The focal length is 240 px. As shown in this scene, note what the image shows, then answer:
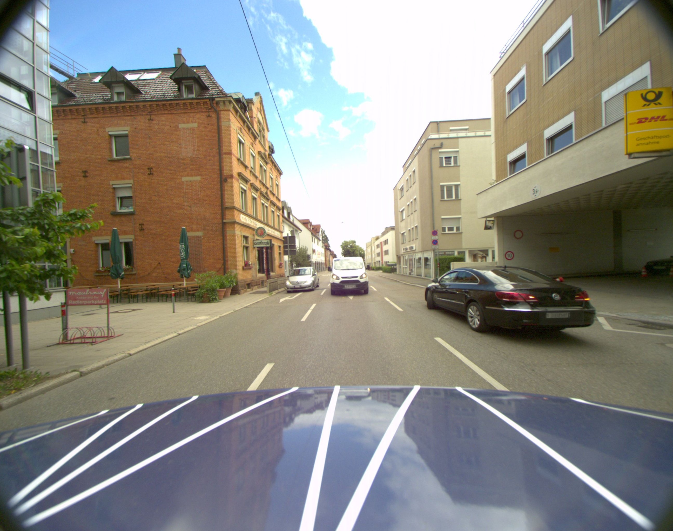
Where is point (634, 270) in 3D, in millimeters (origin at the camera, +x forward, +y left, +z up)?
(14440, -18106, -164)

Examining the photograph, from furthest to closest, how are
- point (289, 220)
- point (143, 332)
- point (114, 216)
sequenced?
point (289, 220) > point (114, 216) > point (143, 332)

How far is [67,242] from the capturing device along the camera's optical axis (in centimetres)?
388

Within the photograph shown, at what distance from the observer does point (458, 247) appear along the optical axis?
19.5 meters

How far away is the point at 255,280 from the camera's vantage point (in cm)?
1668

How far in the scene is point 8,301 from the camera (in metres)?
3.38

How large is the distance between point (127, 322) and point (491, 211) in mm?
17876

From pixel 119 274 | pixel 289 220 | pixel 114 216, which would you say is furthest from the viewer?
pixel 289 220

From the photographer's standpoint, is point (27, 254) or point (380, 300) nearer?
point (27, 254)

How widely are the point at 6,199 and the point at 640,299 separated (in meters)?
15.8

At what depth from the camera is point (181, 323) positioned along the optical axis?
7796 millimetres

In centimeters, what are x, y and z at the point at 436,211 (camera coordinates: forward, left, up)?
(1952, -811, 468)

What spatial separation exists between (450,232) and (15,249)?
21.7 metres

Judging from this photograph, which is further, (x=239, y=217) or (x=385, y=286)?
(x=385, y=286)

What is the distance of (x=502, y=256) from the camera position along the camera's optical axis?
48.2 feet

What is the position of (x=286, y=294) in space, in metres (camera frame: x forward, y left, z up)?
(14.88, 3.23, -1.69)

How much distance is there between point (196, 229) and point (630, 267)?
86.3 feet

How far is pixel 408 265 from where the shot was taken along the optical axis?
27309 millimetres

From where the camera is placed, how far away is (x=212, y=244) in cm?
1392

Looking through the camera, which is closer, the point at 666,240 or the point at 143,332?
the point at 143,332

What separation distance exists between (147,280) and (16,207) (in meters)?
12.1

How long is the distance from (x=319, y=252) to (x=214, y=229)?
4695cm

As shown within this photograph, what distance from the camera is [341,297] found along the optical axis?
1200 centimetres
